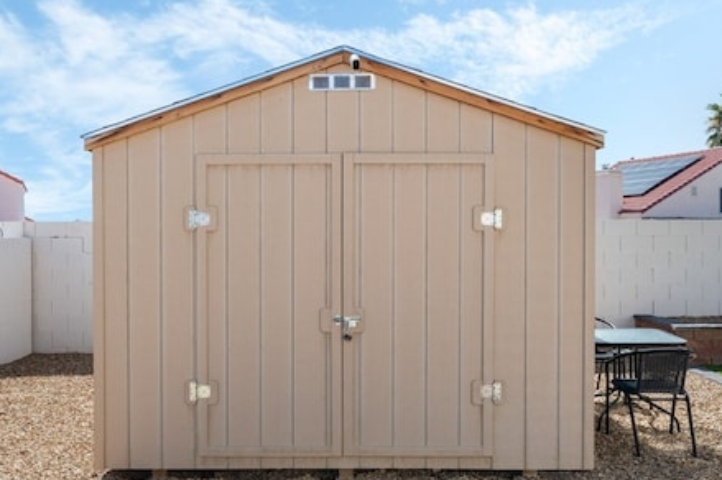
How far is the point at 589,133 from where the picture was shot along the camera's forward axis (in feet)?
14.2

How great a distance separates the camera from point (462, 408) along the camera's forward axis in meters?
4.33

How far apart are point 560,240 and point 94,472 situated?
3.65m

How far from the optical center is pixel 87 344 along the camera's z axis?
9.25 m

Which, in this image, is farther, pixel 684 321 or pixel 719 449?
pixel 684 321

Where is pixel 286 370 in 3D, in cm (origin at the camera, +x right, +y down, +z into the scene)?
(-51, 91, 434)

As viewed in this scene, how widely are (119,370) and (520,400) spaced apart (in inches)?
110

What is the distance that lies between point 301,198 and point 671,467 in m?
3.30

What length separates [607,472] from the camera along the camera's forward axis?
4350 mm

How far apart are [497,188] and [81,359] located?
6893 millimetres

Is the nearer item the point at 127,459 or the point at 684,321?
the point at 127,459

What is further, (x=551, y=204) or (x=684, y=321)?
(x=684, y=321)

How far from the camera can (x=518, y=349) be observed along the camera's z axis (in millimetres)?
4333

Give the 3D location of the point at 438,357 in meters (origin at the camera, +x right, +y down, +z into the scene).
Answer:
(0.54, 0.82, 4.34)

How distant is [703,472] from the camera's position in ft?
14.5

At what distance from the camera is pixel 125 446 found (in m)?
4.35

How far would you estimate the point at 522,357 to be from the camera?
14.2 ft

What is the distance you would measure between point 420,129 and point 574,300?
159 cm

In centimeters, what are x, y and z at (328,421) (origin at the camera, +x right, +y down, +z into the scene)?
(-23, 126, 432)

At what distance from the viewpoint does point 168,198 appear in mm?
4363

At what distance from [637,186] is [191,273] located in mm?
17689
